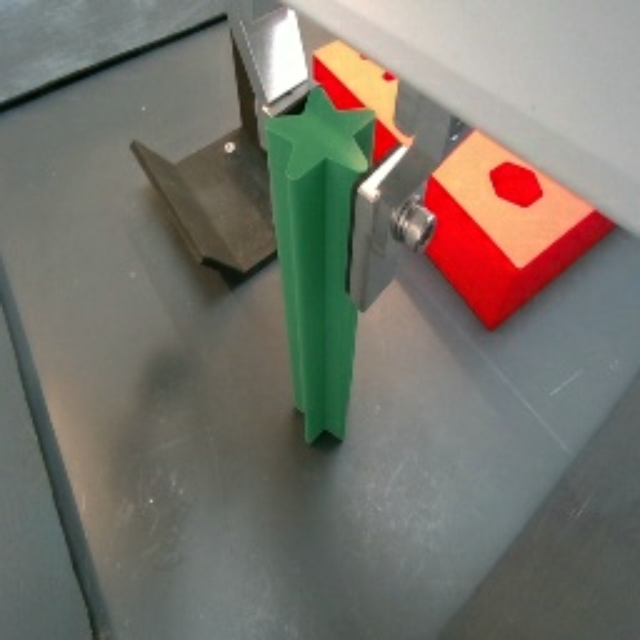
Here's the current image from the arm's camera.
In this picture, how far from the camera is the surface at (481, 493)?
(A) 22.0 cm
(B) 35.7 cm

A

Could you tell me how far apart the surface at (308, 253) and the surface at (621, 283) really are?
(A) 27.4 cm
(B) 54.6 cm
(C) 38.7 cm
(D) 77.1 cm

A

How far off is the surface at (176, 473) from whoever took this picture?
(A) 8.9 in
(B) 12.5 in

A

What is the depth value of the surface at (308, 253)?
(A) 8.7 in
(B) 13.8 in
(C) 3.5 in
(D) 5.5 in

D

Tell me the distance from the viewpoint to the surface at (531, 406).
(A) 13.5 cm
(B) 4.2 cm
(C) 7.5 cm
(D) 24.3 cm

D

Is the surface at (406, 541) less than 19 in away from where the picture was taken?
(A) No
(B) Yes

B

